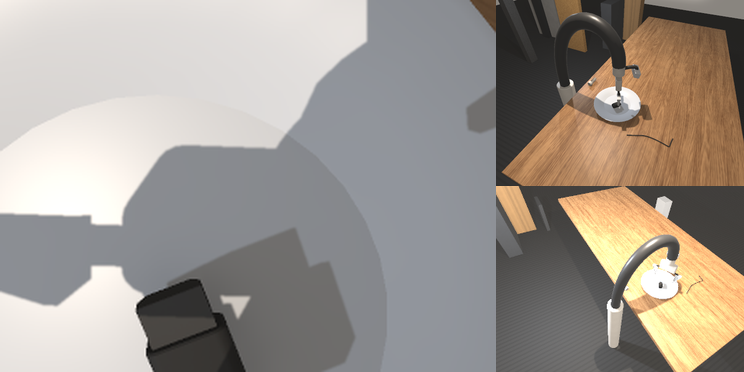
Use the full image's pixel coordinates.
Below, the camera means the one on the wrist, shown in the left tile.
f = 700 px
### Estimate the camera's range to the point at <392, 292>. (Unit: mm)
202 mm.

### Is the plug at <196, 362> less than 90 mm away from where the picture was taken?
No.

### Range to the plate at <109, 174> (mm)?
189 mm.

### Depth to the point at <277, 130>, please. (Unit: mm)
193 mm.

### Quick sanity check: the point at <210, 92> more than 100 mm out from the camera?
Yes.

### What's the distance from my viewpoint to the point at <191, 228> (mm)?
193 mm.

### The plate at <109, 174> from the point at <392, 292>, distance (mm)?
86 mm.

